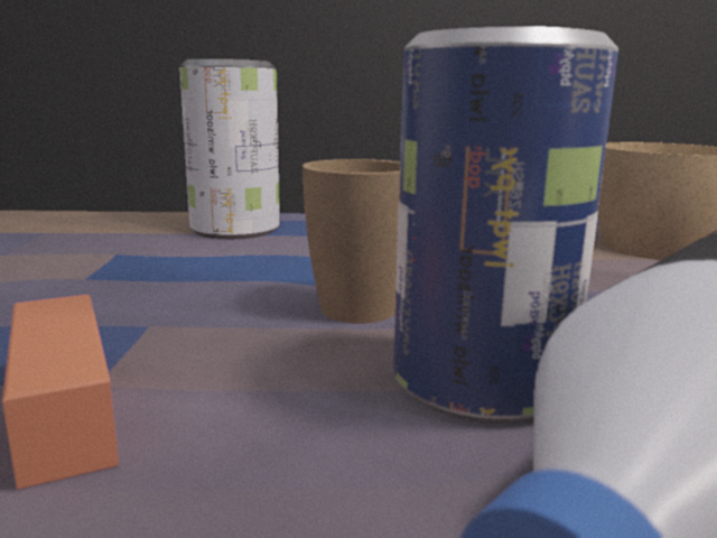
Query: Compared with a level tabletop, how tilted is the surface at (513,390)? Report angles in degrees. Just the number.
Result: 90
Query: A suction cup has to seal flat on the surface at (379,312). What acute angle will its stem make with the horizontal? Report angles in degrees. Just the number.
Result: 13
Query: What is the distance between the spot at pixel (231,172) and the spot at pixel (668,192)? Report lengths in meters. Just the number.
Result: 0.283
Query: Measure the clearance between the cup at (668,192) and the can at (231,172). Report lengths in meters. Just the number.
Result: 0.227
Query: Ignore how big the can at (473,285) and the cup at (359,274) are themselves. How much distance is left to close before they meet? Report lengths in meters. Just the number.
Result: 0.030
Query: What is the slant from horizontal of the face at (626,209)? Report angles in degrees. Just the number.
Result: 82
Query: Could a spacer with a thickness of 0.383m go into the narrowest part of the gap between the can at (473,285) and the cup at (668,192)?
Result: no
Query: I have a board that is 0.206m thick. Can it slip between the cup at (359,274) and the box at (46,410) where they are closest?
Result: no
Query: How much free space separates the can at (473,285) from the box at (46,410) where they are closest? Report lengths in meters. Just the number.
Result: 0.094
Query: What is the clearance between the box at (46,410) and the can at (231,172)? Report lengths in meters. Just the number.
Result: 0.199
